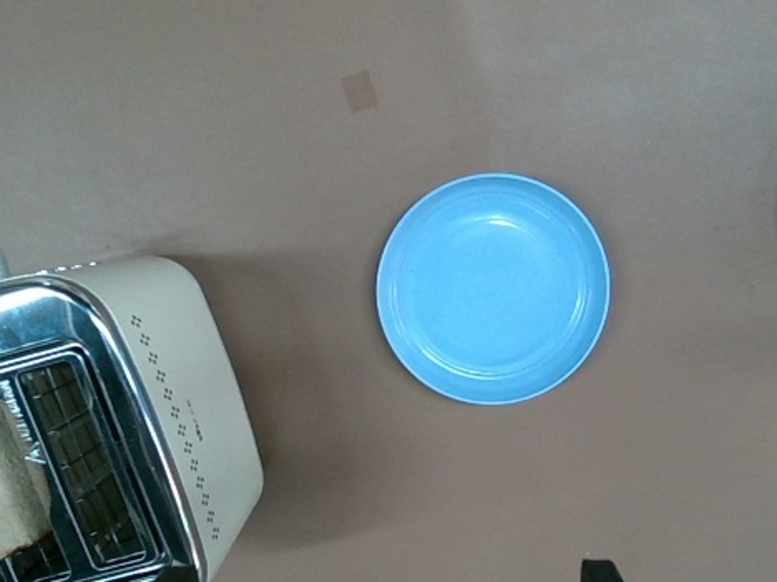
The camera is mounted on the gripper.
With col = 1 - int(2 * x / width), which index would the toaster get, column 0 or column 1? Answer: column 1
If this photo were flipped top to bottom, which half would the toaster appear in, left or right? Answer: left
